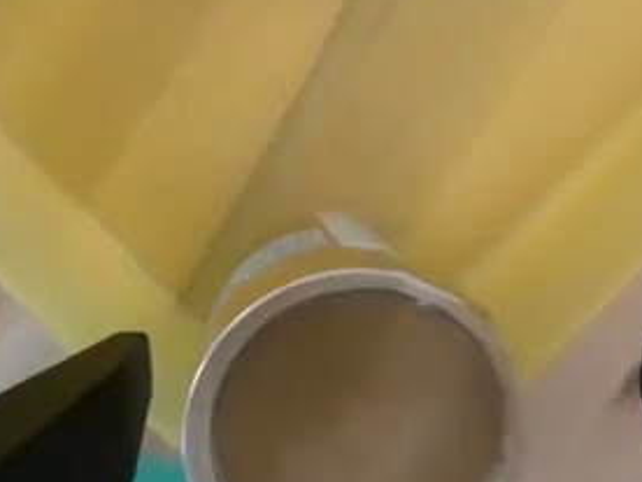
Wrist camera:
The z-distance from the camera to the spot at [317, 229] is 24 cm.
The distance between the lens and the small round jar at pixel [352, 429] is 13 cm.
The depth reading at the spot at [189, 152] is 23 cm.
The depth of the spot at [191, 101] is 23 cm.
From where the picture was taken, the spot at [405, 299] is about 12 cm away.
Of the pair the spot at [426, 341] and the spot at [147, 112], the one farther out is the spot at [147, 112].
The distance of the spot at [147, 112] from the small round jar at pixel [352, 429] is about 14 cm.
